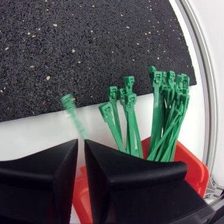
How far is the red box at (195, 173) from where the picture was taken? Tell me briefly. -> Roughly 14.1 cm from the viewpoint.
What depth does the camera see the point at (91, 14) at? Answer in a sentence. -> I'd estimate 16.8 cm.
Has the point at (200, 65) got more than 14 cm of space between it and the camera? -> yes
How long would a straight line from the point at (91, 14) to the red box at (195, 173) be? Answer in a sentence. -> The distance is about 25.4 cm.
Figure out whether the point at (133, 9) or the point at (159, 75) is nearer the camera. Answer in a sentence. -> The point at (159, 75) is closest.
